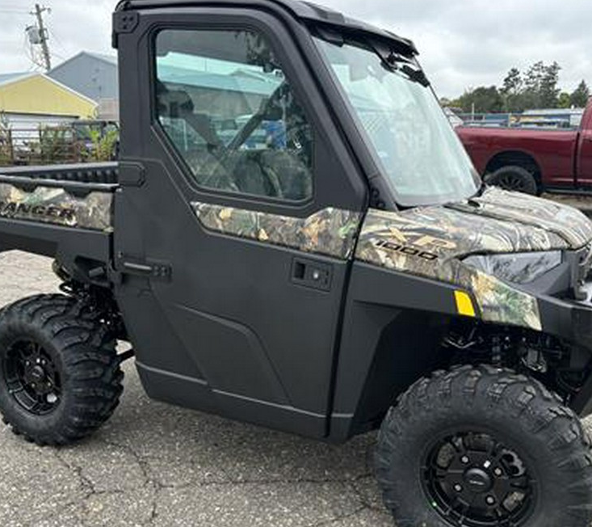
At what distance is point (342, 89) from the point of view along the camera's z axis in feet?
8.84

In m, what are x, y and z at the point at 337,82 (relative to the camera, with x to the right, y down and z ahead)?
(0.16, -0.71, 2.69)

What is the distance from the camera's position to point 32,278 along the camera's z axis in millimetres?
7603

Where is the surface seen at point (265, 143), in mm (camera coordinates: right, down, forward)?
(-126, -491, 2812)

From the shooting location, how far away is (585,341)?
245 centimetres

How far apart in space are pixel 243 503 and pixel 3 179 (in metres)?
2.12

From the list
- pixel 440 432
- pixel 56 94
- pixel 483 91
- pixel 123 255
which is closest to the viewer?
pixel 440 432

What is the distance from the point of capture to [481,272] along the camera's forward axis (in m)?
2.48

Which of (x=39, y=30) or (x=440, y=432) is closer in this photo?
(x=440, y=432)

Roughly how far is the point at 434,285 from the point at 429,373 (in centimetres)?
68

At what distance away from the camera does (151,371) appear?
3303 millimetres

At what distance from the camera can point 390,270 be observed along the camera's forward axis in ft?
8.55

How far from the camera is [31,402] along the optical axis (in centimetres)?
372

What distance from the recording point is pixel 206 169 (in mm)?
2946

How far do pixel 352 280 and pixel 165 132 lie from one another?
3.50 ft

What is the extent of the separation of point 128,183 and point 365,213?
1120 millimetres

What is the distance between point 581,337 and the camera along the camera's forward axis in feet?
8.00

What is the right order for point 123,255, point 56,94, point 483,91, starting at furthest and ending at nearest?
point 483,91, point 56,94, point 123,255

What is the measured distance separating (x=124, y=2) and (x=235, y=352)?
1.61 metres

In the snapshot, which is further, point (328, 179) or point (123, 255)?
point (123, 255)

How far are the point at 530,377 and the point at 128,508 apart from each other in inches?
73.0

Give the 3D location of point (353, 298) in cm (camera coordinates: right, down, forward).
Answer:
(23, 14, 267)

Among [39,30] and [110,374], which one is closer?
[110,374]
